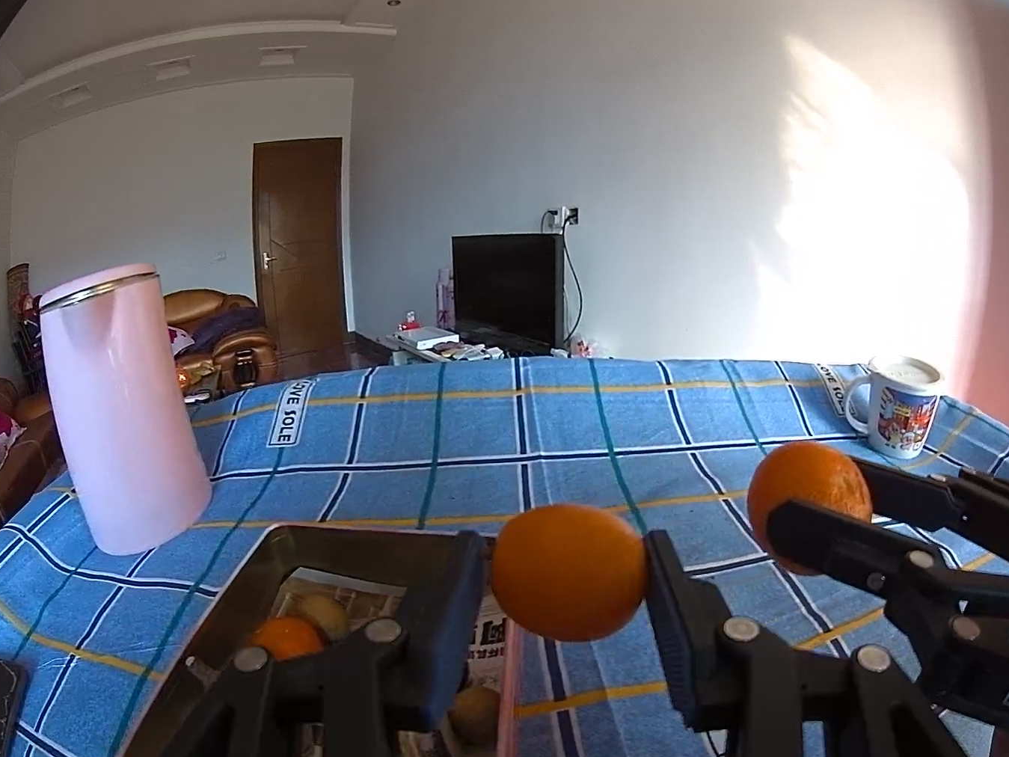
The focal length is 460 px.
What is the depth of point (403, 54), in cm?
237.0
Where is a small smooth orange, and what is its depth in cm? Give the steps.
Location: (568, 568)
Opposite edges: (491, 572), (646, 572)
Size in the image = 646 - 491 = 155 px
Physical size ≈ 3.7 cm
Distance from the camera = focal length · physical size / size in the image = 460 · 3.7 / 155 = 11.0 cm
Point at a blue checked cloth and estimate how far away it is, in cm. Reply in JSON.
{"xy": [431, 446], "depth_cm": 39.6}
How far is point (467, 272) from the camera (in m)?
2.028
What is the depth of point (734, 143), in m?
1.103
